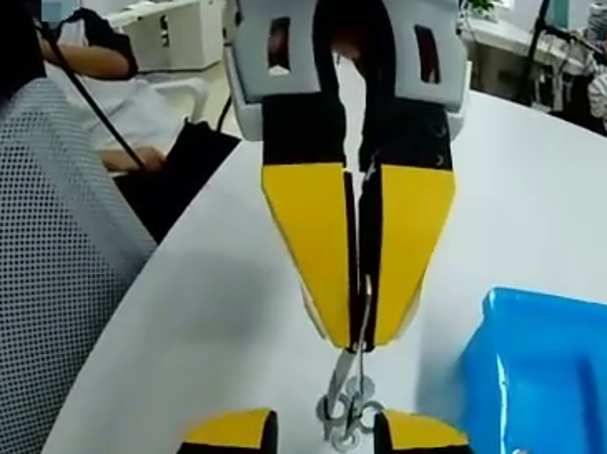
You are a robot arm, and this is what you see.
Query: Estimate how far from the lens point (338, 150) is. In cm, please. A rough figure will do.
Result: around 9 cm
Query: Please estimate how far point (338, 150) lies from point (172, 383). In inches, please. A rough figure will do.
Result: around 6 in
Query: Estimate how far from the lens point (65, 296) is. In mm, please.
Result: around 201 mm
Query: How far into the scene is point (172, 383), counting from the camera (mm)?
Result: around 176 mm
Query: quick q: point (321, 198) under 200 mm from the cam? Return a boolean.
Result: true
